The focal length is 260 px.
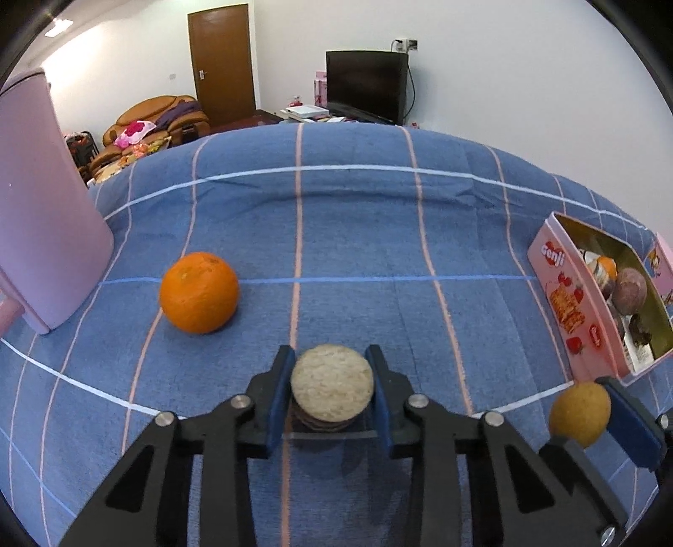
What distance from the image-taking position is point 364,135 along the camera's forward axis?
18.0cm

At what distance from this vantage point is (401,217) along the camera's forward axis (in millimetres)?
179

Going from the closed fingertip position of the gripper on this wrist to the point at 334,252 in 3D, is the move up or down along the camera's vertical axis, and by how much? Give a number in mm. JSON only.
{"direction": "up", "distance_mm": 58}

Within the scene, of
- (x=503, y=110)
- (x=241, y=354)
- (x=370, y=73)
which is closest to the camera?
(x=241, y=354)

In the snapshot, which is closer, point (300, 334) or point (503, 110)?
point (300, 334)

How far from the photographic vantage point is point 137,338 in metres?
0.127

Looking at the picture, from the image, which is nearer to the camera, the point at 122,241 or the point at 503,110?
the point at 122,241

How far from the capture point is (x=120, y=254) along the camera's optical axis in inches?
7.09

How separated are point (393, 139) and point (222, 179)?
0.141 metres

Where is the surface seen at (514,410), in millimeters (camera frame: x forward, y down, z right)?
(102, 67, 101)

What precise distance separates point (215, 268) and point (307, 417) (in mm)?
88

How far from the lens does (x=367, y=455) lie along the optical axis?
9.6 cm

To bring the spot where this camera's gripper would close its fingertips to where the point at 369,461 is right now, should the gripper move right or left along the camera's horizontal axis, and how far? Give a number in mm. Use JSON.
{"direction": "right", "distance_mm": 18}

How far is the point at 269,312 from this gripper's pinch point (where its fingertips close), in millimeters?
42

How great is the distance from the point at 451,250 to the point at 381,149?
0.312 feet

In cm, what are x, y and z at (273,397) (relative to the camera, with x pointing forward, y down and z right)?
(8.1, 3.7, -1.9)

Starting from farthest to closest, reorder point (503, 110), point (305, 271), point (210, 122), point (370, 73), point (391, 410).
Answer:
point (210, 122) → point (370, 73) → point (503, 110) → point (305, 271) → point (391, 410)

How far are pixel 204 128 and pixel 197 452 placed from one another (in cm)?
315.9

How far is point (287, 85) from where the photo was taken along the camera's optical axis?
2.242 meters

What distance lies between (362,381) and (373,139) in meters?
0.178

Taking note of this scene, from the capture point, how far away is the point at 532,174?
176 mm

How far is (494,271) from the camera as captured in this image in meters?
0.165

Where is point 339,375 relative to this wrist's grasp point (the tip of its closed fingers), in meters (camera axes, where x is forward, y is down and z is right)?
(-0.037, -0.002, 0.004)

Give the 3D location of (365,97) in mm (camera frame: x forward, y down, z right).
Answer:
(1242, -1157, 224)

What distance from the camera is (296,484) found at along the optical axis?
87 millimetres

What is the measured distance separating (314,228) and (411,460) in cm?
15.5

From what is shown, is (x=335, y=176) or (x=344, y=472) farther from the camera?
(x=335, y=176)
